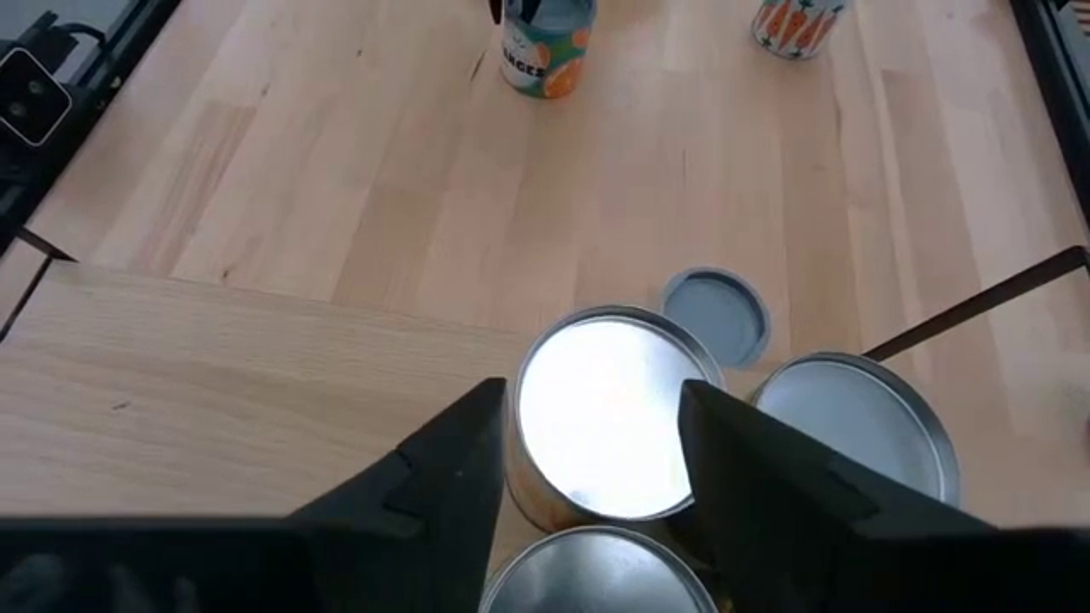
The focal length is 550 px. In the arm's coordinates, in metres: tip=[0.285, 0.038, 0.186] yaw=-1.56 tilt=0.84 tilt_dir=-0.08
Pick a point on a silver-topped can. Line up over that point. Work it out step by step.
Silver-topped can: at (603, 418)
Going straight down, the gripper lands at: (559, 458)
Gap right in the image ~ 0.014 m
Gap up in the image ~ 0.013 m
Image right, in the arm's axes = (cos(yaw), sin(yaw)) = (cos(-1.56), sin(-1.56)) = (0.011, -1.000)
Image up, in the arm's axes = (-sin(yaw), cos(yaw)) = (1.000, 0.011)
Move = gap right * image right + gap up * image up = 0.014 * (0.011, -1.000) + 0.013 * (1.000, 0.011) = (0.013, -0.014) m
Target = tip + move = (0.285, 0.038) + (0.013, -0.014) = (0.298, 0.024) m
Distance to move = sqrt(0.013**2 + (-0.014)**2) = 0.019 m
Lined up before moving (within 0.02 m)? 0.019 < 0.02, so yes
